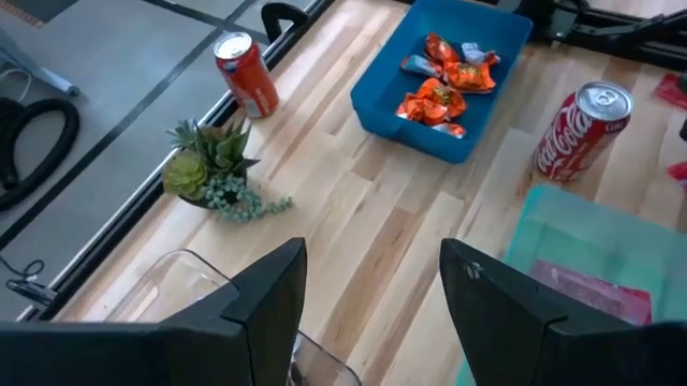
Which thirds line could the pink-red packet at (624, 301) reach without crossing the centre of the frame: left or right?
right
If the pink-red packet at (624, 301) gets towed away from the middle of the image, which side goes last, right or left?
left
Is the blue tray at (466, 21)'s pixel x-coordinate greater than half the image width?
yes
